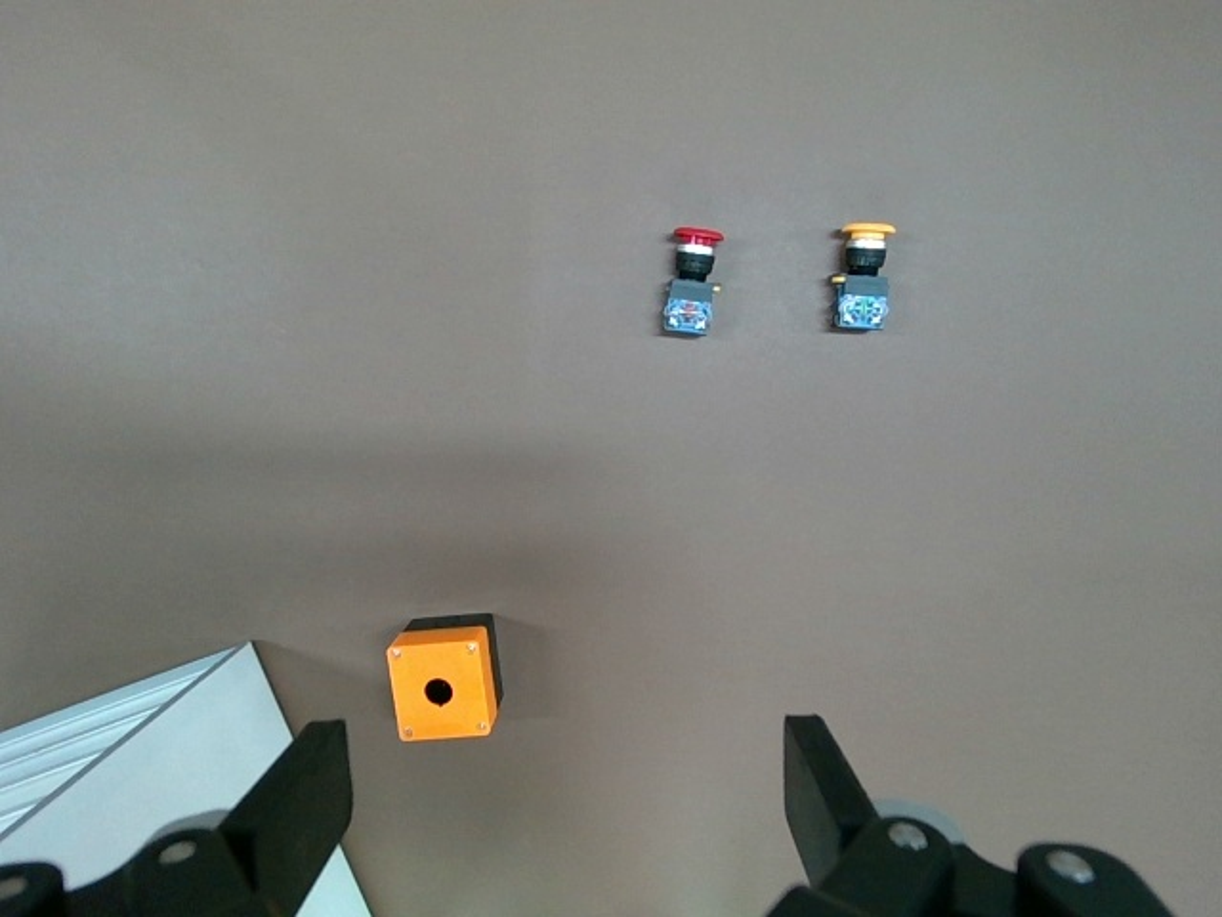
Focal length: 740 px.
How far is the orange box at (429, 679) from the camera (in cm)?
57.2
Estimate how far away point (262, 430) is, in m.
0.606
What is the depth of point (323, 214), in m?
0.578
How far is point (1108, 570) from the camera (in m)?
0.604
